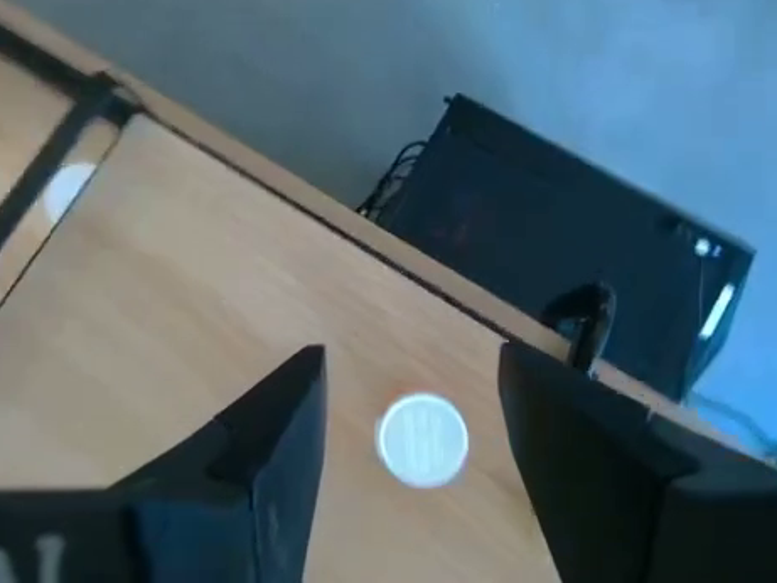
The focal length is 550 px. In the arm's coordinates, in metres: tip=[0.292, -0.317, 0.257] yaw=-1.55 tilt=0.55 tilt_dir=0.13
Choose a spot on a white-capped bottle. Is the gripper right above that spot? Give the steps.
White-capped bottle: at (423, 440)
Where the gripper would land: (406, 378)
Offset right in the picture ≈ 0.006 m
Offset up in the picture ≈ -0.024 m
Picture right, in the arm's axes = (cos(yaw), sin(yaw)) = (cos(-1.55), sin(-1.55)) = (0.021, -1.000)
Picture up, in the arm's axes = (-sin(yaw), cos(yaw)) = (1.000, 0.021)
Move = offset right * picture right + offset up * picture up = 0.006 * (0.021, -1.000) + (-0.024) * (1.000, 0.021) = (-0.024, -0.007) m
Goal = tip + move = (0.292, -0.317) + (-0.024, -0.007) = (0.268, -0.324) m
Length of the move = sqrt((-0.024)^2 + (-0.007)^2) = 0.025 m
Lined up (within 0.02 m)? 0.025 >= 0.02, so no
